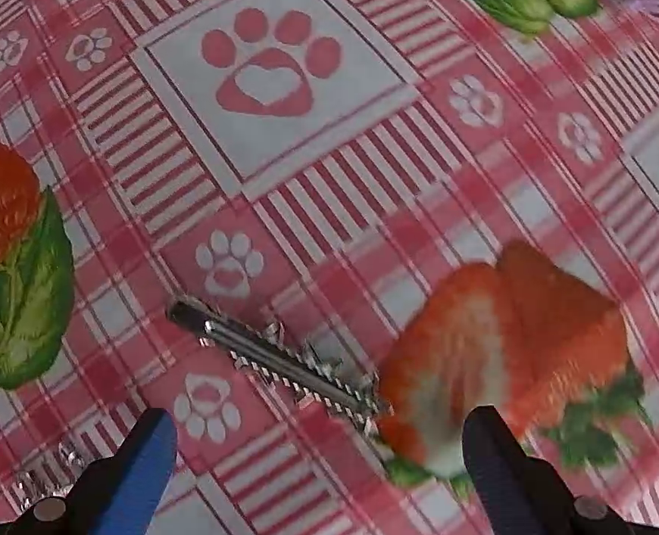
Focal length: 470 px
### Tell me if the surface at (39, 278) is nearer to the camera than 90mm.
no

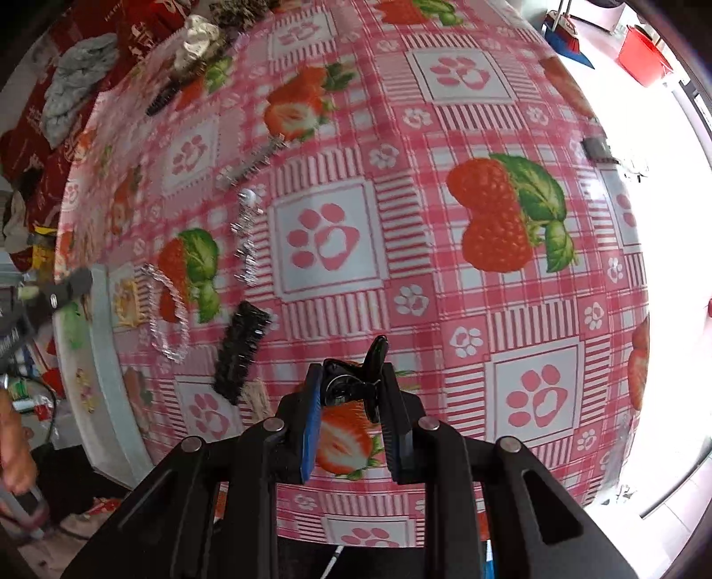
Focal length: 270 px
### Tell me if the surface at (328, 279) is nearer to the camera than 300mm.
yes

